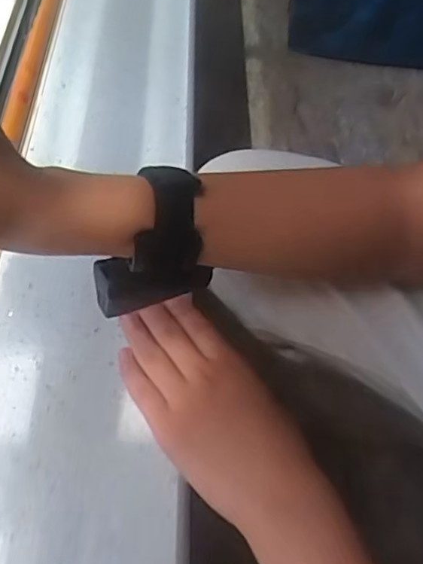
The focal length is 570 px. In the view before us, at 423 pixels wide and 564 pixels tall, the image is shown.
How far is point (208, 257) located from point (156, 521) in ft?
0.521

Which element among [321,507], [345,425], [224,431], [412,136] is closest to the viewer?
[321,507]

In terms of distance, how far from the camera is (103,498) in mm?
362

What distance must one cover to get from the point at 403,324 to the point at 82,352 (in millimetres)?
222

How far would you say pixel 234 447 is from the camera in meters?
0.337

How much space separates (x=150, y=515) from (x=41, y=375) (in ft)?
0.387

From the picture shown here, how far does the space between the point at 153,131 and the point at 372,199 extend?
11.17 inches

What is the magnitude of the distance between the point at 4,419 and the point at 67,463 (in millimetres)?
52

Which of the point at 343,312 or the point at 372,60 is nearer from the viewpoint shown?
the point at 343,312

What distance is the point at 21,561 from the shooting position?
1.140 feet

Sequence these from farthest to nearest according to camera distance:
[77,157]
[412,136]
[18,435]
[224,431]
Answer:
[412,136] → [77,157] → [18,435] → [224,431]

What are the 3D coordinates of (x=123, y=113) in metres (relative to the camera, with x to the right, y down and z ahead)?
(-0.088, -0.170, 0.551)

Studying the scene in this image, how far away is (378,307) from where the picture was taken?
1.291 feet

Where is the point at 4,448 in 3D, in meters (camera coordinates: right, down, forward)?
(-0.131, 0.103, 0.377)

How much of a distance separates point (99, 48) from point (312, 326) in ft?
1.427

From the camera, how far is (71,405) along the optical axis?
39.2 centimetres

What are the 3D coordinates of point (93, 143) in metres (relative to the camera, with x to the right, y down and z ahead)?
(-0.109, -0.129, 0.511)

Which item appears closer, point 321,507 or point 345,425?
point 321,507

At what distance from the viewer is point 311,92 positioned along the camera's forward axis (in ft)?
3.505

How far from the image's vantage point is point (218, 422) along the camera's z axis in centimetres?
34.9

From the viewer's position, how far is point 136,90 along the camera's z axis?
1.920 ft

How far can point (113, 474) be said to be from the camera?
1.212 feet

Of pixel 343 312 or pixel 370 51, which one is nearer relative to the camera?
pixel 343 312
